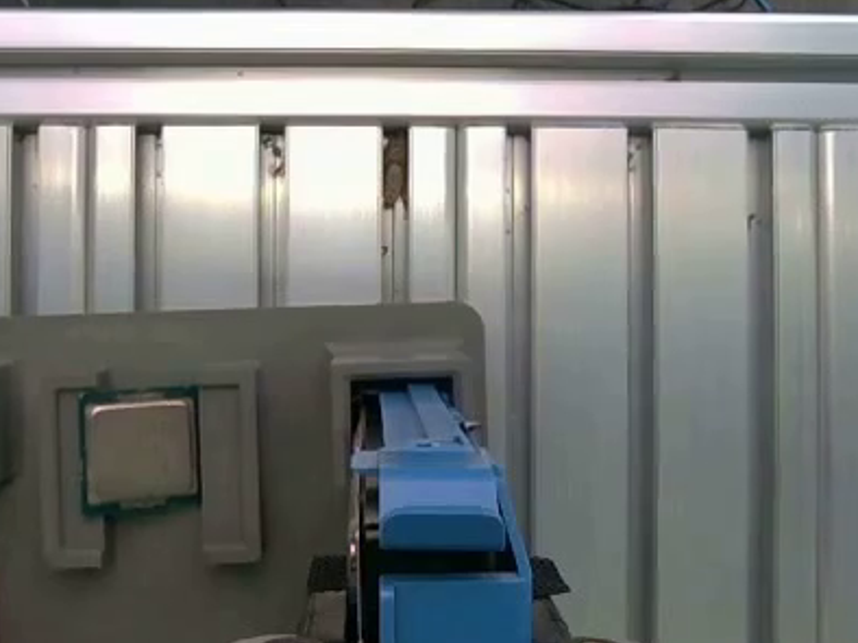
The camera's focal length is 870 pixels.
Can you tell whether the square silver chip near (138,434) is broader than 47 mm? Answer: nope
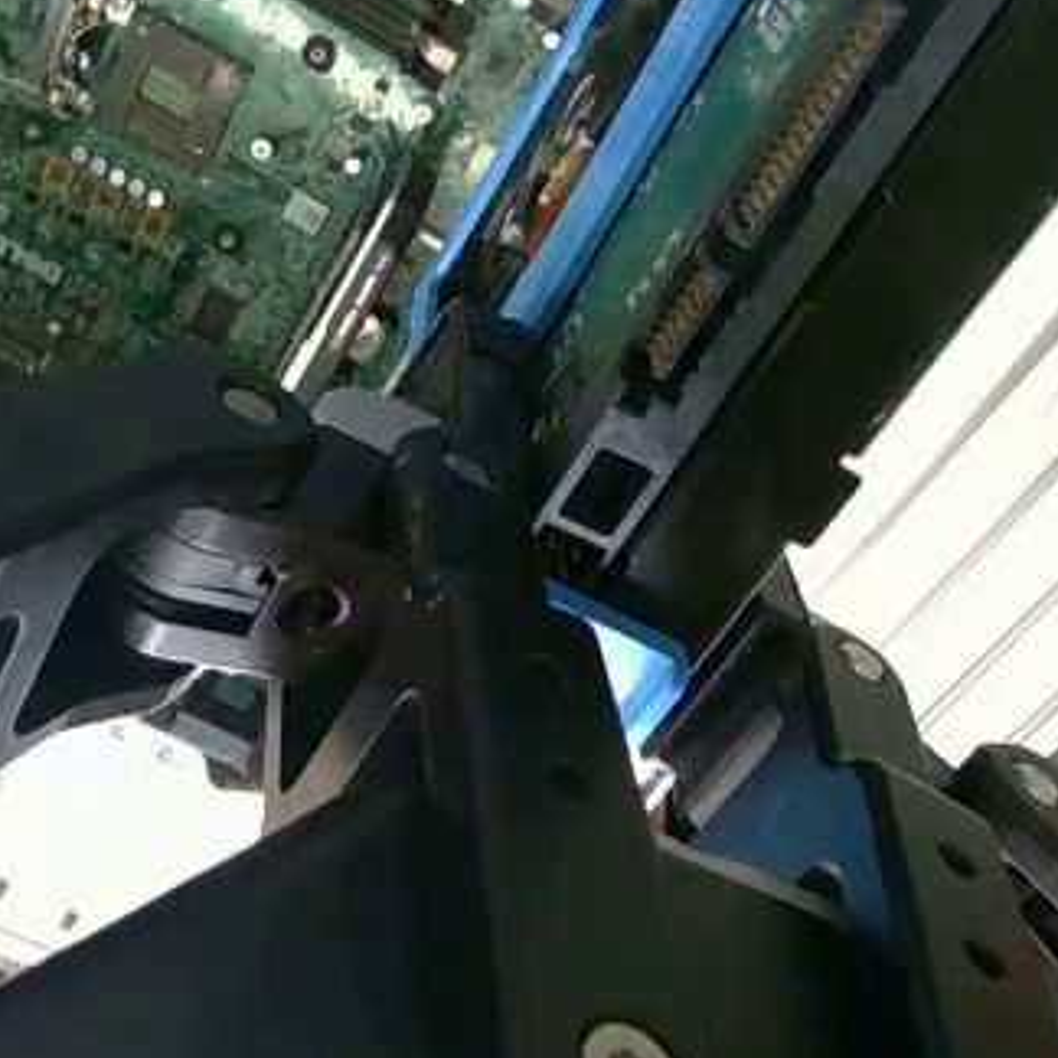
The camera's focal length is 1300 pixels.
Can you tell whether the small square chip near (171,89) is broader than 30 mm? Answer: yep
